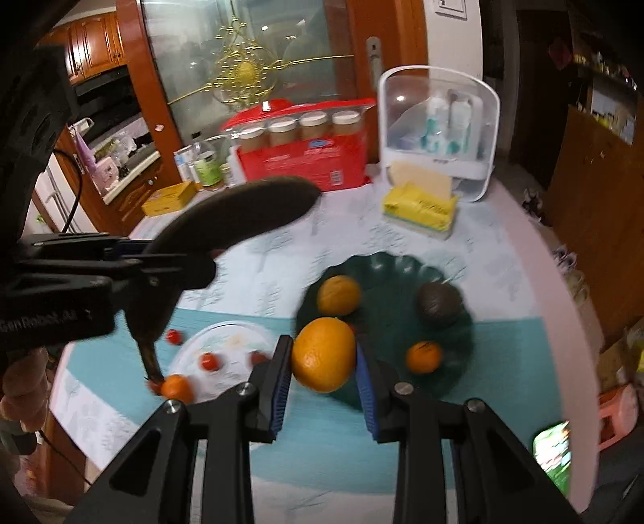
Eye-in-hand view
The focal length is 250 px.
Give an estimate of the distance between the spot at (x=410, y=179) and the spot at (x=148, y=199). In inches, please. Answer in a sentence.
The distance separating the spot at (x=410, y=179) and the spot at (x=148, y=199) is roughly 31.3 in.

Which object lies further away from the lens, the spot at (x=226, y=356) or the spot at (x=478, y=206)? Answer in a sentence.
Of the spot at (x=226, y=356) and the spot at (x=478, y=206), the one sitting further away is the spot at (x=478, y=206).

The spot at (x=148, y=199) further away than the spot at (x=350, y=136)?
yes

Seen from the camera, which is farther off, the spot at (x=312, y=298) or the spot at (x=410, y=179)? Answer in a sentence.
In this photo, of the spot at (x=312, y=298) and the spot at (x=410, y=179), the more distant one is the spot at (x=410, y=179).

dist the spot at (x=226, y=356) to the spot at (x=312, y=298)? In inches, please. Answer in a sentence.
The spot at (x=312, y=298) lies at a distance from the spot at (x=226, y=356) of about 6.0 in.

